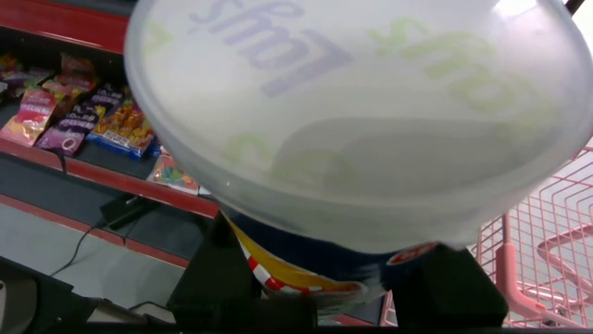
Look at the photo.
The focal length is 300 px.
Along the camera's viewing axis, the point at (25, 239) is 43 inches out.
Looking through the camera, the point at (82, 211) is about 42 inches away.
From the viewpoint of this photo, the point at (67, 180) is 44 inches away.
